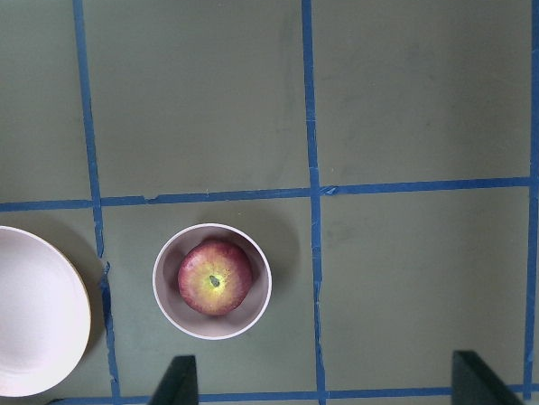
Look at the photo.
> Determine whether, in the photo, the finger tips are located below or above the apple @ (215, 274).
Below
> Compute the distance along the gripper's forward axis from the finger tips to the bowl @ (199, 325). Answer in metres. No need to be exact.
0.27 m
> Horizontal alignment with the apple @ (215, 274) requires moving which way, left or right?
Left
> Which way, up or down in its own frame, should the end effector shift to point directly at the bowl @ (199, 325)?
Down
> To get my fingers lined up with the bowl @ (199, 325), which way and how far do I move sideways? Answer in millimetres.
109 mm left
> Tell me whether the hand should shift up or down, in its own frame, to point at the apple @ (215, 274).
Down
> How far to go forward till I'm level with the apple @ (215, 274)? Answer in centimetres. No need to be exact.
24 cm
